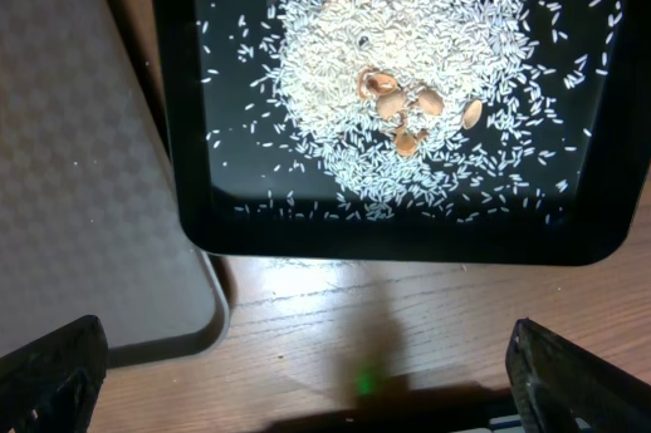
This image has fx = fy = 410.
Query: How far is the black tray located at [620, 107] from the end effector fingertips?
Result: 0.26 metres.
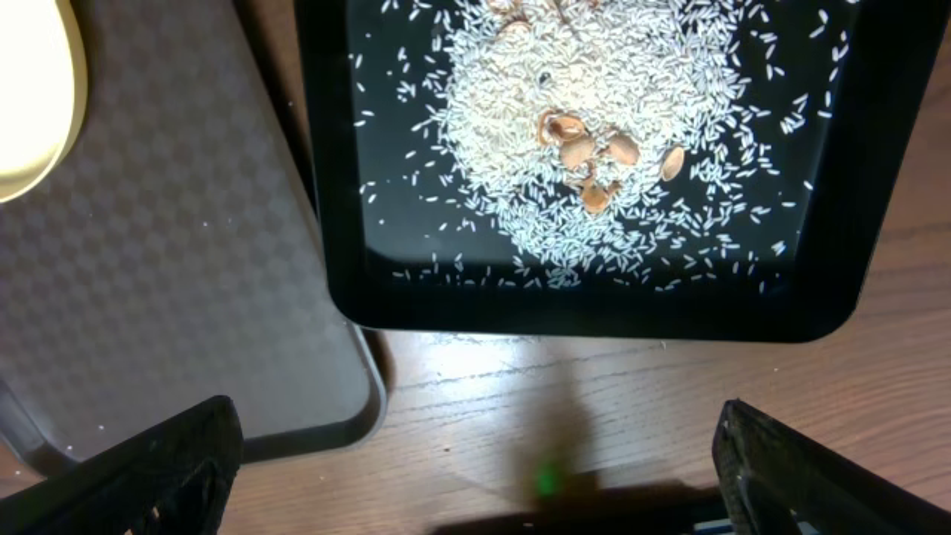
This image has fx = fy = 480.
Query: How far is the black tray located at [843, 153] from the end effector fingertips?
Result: 0.26 metres.
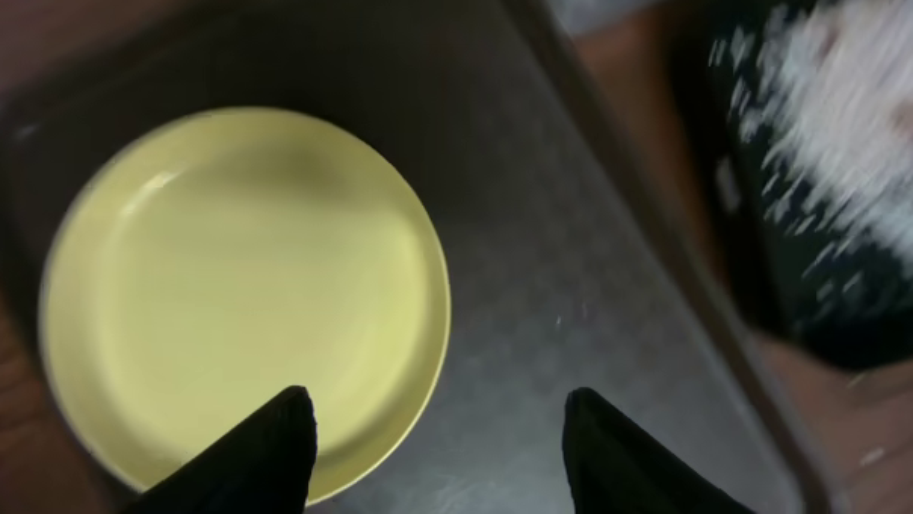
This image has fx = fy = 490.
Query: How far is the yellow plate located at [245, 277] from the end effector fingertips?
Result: 0.18 metres.
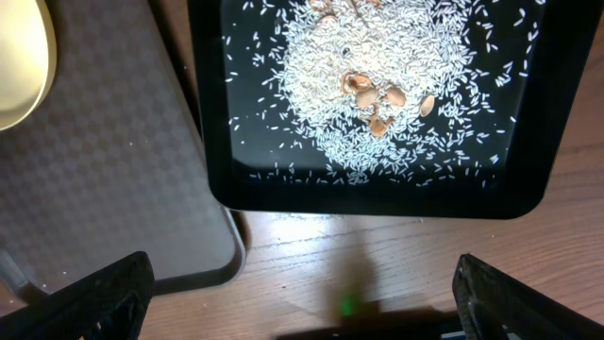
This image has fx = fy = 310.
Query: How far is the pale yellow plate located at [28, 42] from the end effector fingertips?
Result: 0.33 metres.
